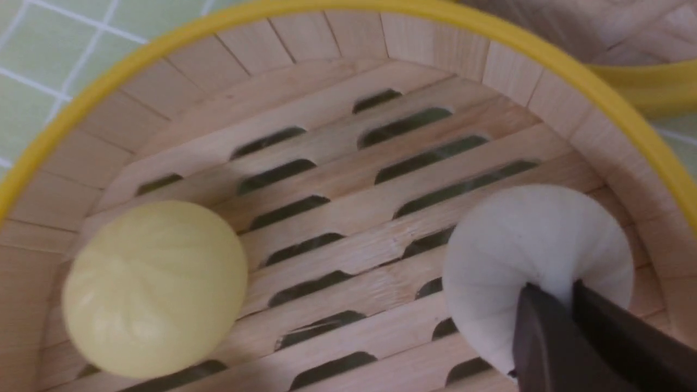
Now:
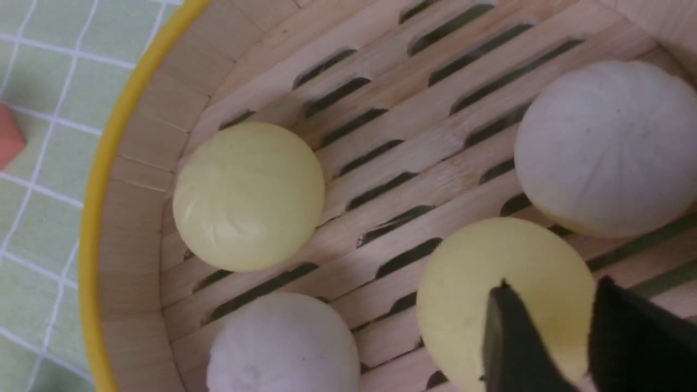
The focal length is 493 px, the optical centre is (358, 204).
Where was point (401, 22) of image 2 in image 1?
[354, 112]
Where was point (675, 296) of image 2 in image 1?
out of view
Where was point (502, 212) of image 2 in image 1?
[434, 334]
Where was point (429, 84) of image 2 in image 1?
[375, 181]
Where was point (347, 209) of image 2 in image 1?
[270, 304]
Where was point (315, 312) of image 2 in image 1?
out of view
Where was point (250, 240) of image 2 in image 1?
[151, 339]
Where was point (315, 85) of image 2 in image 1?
[254, 161]
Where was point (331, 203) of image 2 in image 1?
[254, 295]
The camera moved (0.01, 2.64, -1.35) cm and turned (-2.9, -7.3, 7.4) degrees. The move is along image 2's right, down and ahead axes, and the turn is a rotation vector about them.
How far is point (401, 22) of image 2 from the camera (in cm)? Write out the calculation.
In image 1: (354, 112)
Lens distortion: small
Without the rotation = (354, 112) rotated by (2.9, 7.3, -7.4) degrees = (404, 83)
Disparity in y = 83 - 22 = 61 px
Pixels from centre = 83 - 204 = -121 px
Depth = (focal length × move down - pixels from centre × move ahead) / disparity = (493 × 2.64 - (-121) × (-1.35)) / 61 = (1301.52 - 163.35) / 61 = 1138.17 / 61 = 18.7 cm
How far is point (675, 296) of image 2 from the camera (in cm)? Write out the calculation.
In image 1: out of view, so can't triangulate
Estimated depth ≈ 14.8 cm
